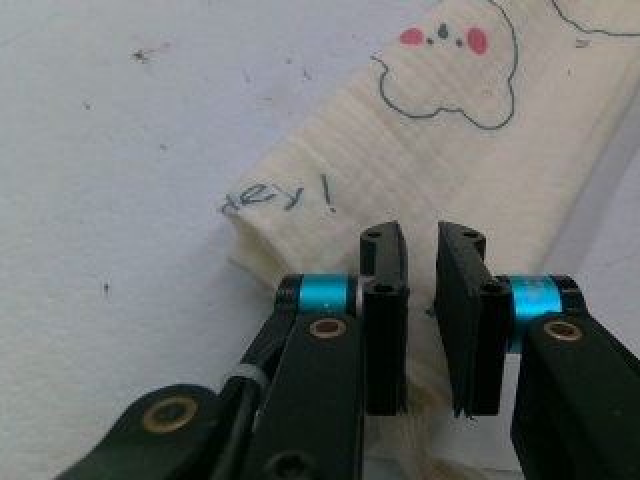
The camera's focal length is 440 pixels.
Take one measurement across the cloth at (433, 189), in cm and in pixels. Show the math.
Real size ≈ 7.4 cm
Endpoints: (297, 130), (550, 240)
Size in pixels = √((550 − 297)² + (240 − 130)²) = 276 px
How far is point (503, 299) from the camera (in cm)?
7.3
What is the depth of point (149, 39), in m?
0.16
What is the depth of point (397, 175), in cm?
11.8
